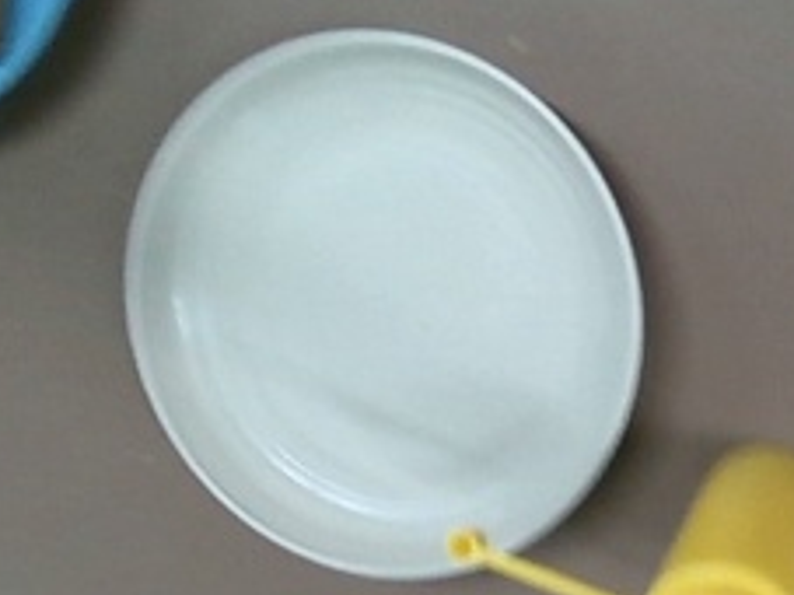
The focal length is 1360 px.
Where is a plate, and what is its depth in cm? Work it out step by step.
Position in the image: (386, 309)
Endpoints: (188, 108), (579, 499)
Apparent size = √((579 - 188)² + (499 - 108)²) = 553 px
Real size ≈ 20.0 cm
Depth = focal length × real size / apparent size = 1360 × 20.0 / 553 = 49.2 cm
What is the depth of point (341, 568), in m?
0.524
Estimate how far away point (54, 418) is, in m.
0.563
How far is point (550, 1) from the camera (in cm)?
47.0
